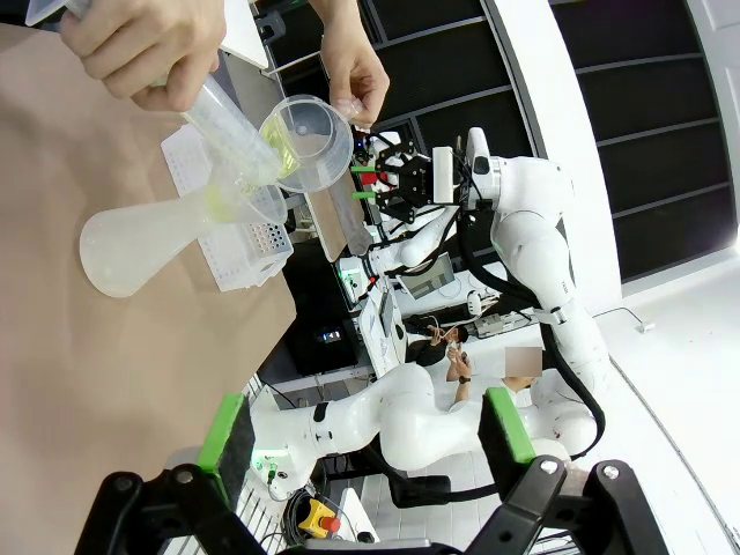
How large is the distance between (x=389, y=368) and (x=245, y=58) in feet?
5.213

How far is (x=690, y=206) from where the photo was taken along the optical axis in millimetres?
4160

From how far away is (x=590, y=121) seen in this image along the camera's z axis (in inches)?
159.35

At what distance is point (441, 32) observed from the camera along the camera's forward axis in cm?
418.5

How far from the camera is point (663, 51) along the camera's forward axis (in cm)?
362.8

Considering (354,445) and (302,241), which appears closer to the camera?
(354,445)

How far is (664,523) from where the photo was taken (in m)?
1.763

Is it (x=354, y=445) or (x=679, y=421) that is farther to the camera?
(x=679, y=421)

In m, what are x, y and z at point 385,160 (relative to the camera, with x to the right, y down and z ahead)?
(0.027, -0.198, 0.638)

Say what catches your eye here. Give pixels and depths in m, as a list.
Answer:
- flask (150, 237): 0.395 m

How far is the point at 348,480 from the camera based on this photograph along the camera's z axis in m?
3.045

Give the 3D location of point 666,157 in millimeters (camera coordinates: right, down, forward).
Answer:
(3658, -1570, 4034)

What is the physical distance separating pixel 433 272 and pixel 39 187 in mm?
2649

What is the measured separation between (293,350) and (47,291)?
2.719 meters

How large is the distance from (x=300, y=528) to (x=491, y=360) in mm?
3638

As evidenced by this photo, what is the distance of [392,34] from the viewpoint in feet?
14.024

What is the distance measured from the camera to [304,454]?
80.6cm

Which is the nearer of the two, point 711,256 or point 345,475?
point 345,475
